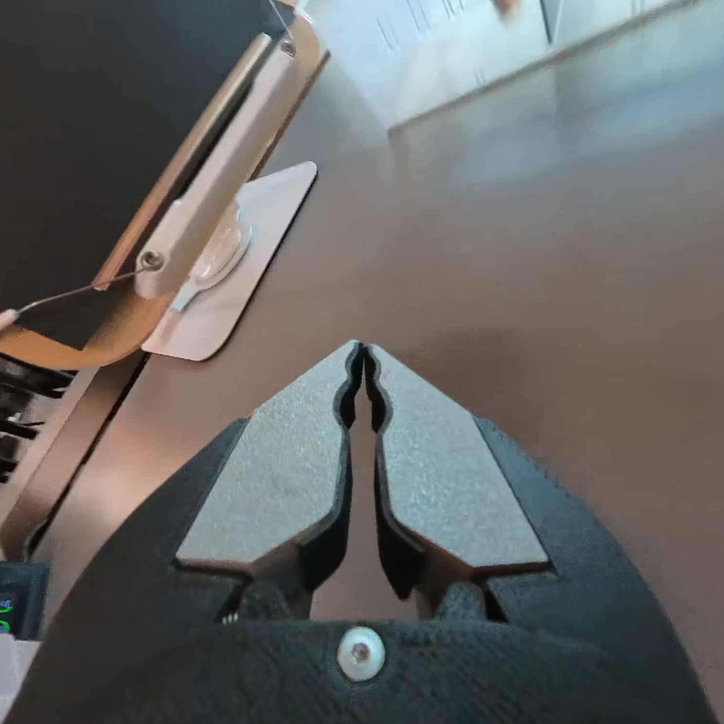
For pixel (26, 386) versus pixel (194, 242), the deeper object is pixel (26, 386).
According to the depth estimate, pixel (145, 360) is 41.5 cm from the camera.
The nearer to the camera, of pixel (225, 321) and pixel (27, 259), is pixel (27, 259).
